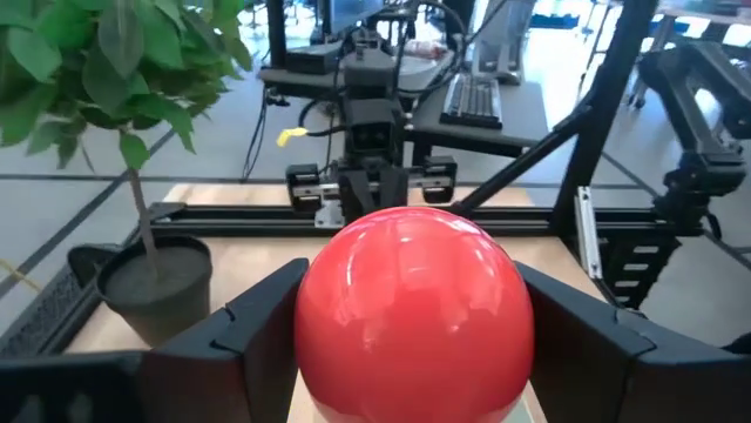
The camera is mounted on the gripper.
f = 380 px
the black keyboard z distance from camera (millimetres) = 1057
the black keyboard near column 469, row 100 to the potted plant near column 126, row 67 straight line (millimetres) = 946
